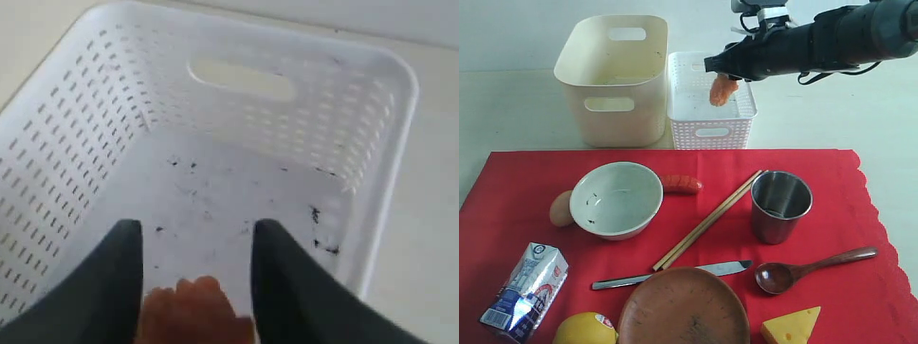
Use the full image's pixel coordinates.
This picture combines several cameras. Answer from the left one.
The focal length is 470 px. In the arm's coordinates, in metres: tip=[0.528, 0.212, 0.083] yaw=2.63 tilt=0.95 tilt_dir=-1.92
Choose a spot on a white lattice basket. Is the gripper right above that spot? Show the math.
White lattice basket: pixel (75, 114)
Going straight down, the gripper lands at: (243, 328)
Offset right in the image ≈ -0.070 m
Offset up in the image ≈ 0.086 m
Image right, in the arm's axes = (cos(yaw), sin(yaw)) = (cos(2.63), sin(2.63)) = (-0.872, 0.490)
Image up, in the arm's axes = (-sin(yaw), cos(yaw)) = (-0.490, -0.872)
Move = offset right · image right + offset up · image up = -0.070 · (-0.872, 0.490) + 0.086 · (-0.490, -0.872) = (0.019, -0.109) m
Goal = tip + move = (0.528, 0.212) + (0.019, -0.109) = (0.547, 0.103) m
Distance to move = √(0.019² + (-0.109)²) = 0.111 m
Lined up (within 0.02 m)? 0.111 ≥ 0.02, so no
